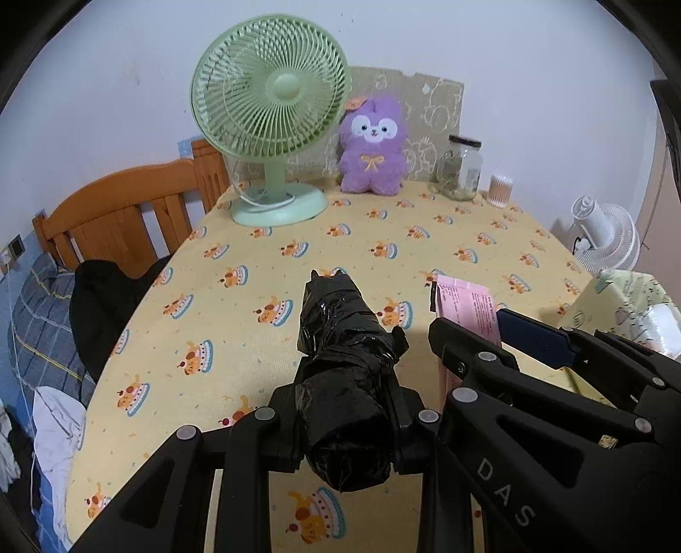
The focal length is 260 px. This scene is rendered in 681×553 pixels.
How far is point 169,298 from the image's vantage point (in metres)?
0.262

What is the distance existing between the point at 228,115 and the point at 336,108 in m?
0.158

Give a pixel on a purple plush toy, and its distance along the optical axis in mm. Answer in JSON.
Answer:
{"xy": [372, 147], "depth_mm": 441}

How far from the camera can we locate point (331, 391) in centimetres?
7.4

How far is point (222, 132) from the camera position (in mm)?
245

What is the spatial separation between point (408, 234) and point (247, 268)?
232 millimetres

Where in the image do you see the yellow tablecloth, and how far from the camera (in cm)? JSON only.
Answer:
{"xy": [349, 242], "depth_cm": 34.9}

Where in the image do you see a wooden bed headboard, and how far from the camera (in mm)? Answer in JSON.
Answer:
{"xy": [127, 208], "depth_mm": 521}

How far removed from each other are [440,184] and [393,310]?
410 mm

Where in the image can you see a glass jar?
(462, 168)

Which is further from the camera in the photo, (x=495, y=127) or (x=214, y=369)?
(x=495, y=127)

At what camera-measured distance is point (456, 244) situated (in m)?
0.354

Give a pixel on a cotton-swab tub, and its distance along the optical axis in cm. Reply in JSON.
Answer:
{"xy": [501, 189], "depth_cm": 47.8}

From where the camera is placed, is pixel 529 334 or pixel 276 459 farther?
pixel 529 334

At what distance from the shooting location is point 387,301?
263mm

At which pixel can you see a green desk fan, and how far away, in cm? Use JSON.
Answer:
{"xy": [272, 127], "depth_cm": 26.4}

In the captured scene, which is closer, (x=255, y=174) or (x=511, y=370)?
(x=511, y=370)

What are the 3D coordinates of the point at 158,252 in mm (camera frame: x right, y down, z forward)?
(-568, -138, 652)

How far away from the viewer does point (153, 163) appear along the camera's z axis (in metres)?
0.476

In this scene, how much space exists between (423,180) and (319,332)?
60.7cm

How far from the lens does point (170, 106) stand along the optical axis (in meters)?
0.394

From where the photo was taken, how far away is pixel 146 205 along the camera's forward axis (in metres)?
0.544

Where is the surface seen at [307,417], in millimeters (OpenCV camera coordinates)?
(-10, 35, 70)
